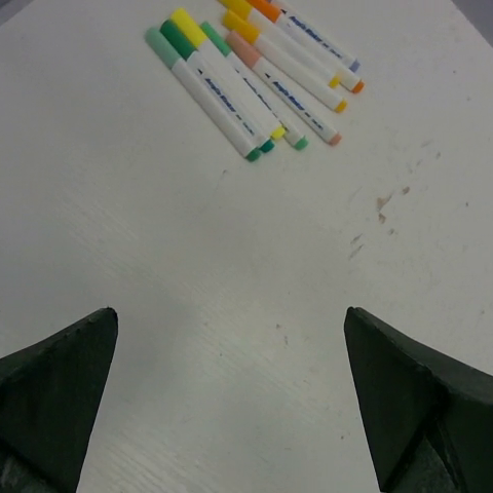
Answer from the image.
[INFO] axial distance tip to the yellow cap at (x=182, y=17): 252 millimeters
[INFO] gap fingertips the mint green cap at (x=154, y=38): 246 millimeters
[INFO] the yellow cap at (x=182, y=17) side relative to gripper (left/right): Left
